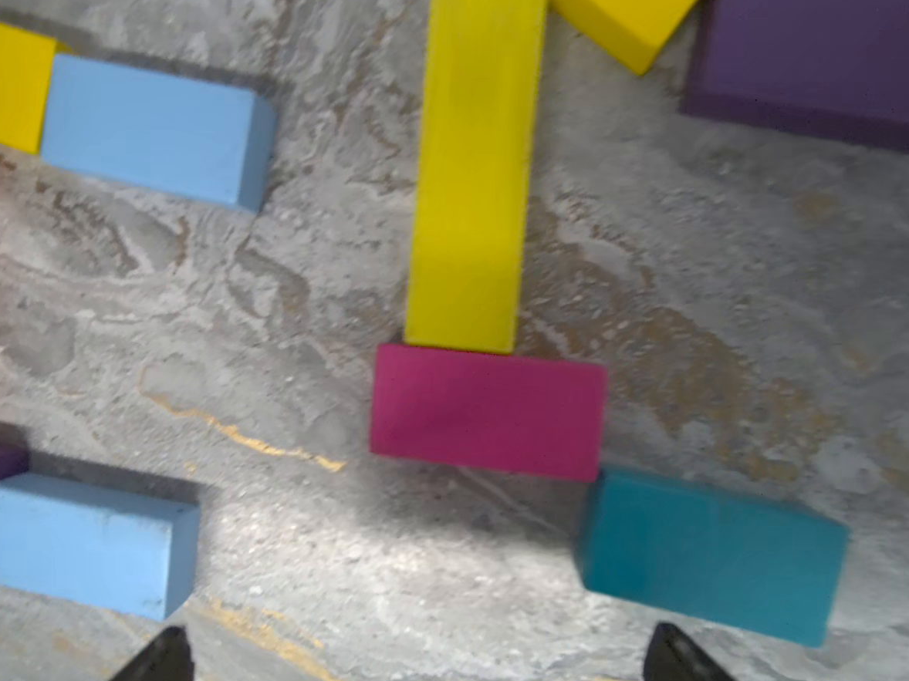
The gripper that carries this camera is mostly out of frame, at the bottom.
Question: What three-part shift, in the hand's frame, reaches the long yellow block @ [472, 158]?
Answer: 1.1 centimetres right, 7.2 centimetres up and 7.8 centimetres forward.

Question: Where is the magenta block @ [488, 409] vertically relative to where my hand is pointing, in the wrist camera image?
Answer: 1.7 centimetres up.

Question: Determine how far the end effector tips are from the teal block @ [711, 554].
Answer: Roughly 8.1 centimetres.

